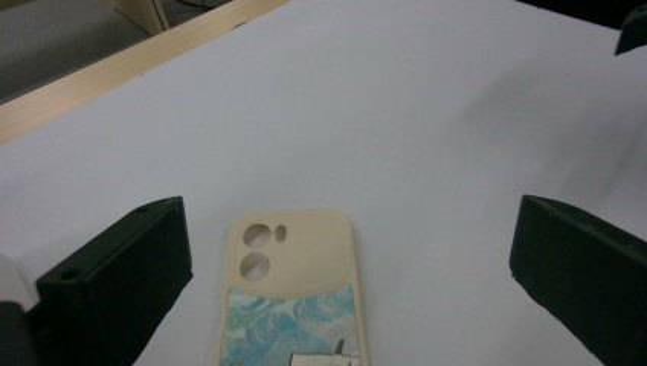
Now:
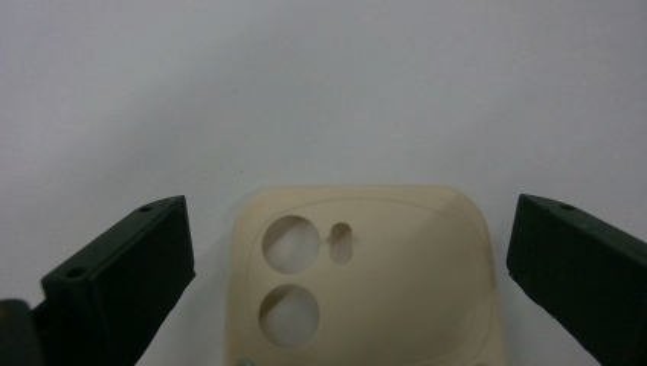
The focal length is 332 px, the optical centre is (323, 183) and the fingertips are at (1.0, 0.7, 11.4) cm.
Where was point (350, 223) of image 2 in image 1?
[286, 224]
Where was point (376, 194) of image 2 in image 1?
[300, 211]
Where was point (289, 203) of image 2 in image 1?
[256, 218]
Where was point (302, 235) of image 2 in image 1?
[264, 235]
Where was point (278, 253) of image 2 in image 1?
[252, 244]
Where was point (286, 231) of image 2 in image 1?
[257, 235]
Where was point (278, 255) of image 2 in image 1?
[252, 244]
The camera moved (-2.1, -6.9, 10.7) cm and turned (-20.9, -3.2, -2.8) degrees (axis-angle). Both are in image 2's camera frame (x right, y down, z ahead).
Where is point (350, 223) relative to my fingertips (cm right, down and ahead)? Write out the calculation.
In image 1: (286, 224)
Lens distortion: small
With the camera's turn undone = (286, 224) rotated by (20.9, 3.2, 2.8) degrees = (305, 100)
Shift in y = 100 - 223 = -123 px
Pixels from centre = 100 - 183 = -83 px
Depth = (focal length · move down - pixels from centre · move ahead) / shift = (332 · (-6.9) - (-83) · 10.7) / (-123) = (-2290.8 - (-888.1)) / (-123) = -1402.7 / (-123) = 11.4 cm
Right of the camera = (x - centre x) · depth / focal length = (350 - 323) · 11.4 / 332 = 0.9 cm
Down from the camera = (y - centre y) · depth / focal length = (223 - 183) · 11.4 / 332 = 1.4 cm
From the fingertips = (right, down, depth) - fingertips = (0.9, 1.4, 11.4) - (1.0, 0.7, 11.4) = (-0.1, 0.7, 0.0) cm
Between the fingers? yes
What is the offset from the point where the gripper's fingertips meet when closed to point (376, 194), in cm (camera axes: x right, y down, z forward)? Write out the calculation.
In image 1: (300, 211)
Lens distortion: small
With the camera's turn undone = (300, 211) rotated by (20.9, 3.2, 2.8) degrees = (320, 87)
Shift in y = 87 - 194 = -107 px
Pixels from centre = 87 - 183 = -96 px
Depth = (focal length · move down - pixels from centre · move ahead) / shift = (332 · (-6.9) - (-96) · 10.7) / (-107) = (-2290.8 - (-1027.2)) / (-107) = -1263.6 / (-107) = 11.8 cm
Right of the camera = (x - centre x) · depth / focal length = (376 - 323) · 11.8 / 332 = 1.9 cm
Down from the camera = (y - centre y) · depth / focal length = (194 - 183) · 11.8 / 332 = 0.4 cm
From the fingertips = (right, down, depth) - fingertips = (1.9, 0.4, 11.8) - (1.0, 0.7, 11.4) = (0.9, -0.3, 0.4) cm
Between the fingers? maybe
